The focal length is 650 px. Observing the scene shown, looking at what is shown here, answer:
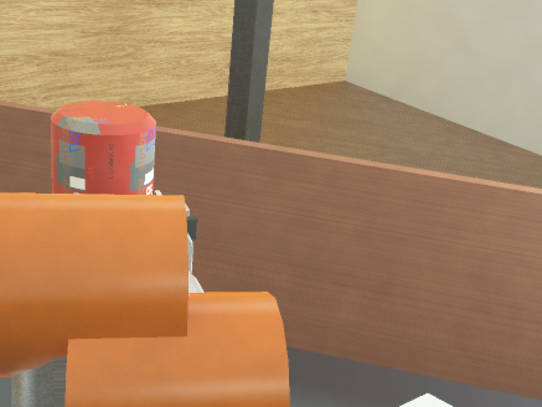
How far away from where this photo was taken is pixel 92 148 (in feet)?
1.49

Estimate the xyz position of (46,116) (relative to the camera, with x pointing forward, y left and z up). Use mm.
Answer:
(1016, 355, 138)

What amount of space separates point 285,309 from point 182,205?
0.80m

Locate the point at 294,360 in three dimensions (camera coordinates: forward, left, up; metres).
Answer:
(0.894, -0.033, -0.217)

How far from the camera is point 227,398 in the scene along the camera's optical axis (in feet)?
0.91

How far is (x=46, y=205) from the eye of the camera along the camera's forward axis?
0.29m

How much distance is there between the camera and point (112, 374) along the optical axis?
0.27 metres

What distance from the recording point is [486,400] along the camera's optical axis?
2.832 ft

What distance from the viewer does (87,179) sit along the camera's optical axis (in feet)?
1.51

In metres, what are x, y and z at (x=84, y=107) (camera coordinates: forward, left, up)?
(0.488, 0.141, 0.073)

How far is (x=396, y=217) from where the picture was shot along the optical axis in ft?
3.19

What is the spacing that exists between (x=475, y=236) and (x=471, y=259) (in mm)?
40

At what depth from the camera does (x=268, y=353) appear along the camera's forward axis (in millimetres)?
285

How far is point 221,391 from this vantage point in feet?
0.91
